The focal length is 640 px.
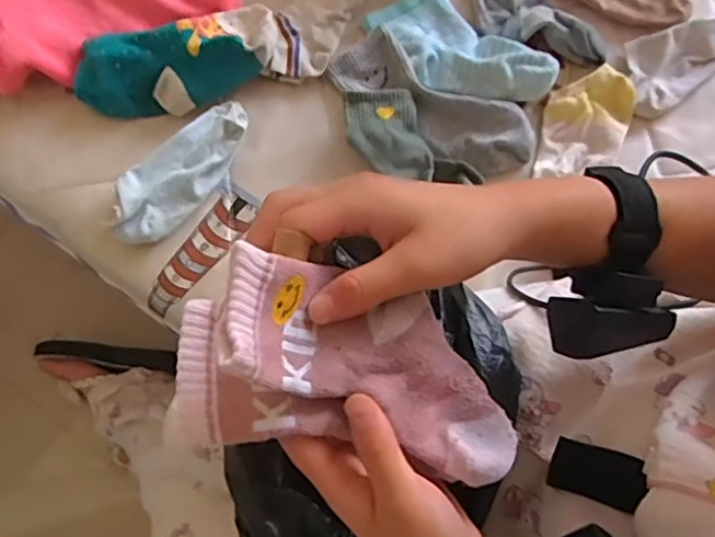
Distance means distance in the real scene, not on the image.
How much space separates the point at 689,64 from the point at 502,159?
0.744 ft

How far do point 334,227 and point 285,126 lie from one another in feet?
1.226

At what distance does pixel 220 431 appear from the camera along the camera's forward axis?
0.294 meters

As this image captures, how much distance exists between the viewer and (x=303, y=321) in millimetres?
299

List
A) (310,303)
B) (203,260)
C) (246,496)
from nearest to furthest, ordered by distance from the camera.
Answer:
(310,303), (246,496), (203,260)

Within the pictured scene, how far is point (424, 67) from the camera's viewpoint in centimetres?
64.2

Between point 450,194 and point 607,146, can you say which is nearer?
point 450,194

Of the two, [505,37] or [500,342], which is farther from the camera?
[505,37]

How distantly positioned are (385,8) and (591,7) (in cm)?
21.2

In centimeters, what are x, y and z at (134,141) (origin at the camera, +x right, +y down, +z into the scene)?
(-22.3, -12.6, 64.4)

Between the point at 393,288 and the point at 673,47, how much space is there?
519mm

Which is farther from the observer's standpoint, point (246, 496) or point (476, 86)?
point (476, 86)

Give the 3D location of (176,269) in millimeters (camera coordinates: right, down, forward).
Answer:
(-172, 1, 614)

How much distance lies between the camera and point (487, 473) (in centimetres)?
31.7

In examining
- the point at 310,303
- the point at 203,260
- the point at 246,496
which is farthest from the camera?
the point at 203,260

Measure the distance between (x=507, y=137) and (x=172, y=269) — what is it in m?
0.341

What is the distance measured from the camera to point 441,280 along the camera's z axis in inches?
11.82

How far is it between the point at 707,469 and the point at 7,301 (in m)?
1.543

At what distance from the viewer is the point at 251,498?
0.433 meters

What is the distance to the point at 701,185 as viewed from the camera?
347 millimetres

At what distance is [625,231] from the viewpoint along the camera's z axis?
1.077ft

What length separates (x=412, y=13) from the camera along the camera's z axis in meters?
0.663

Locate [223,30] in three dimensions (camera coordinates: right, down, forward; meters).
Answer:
(-0.131, -0.233, 0.630)
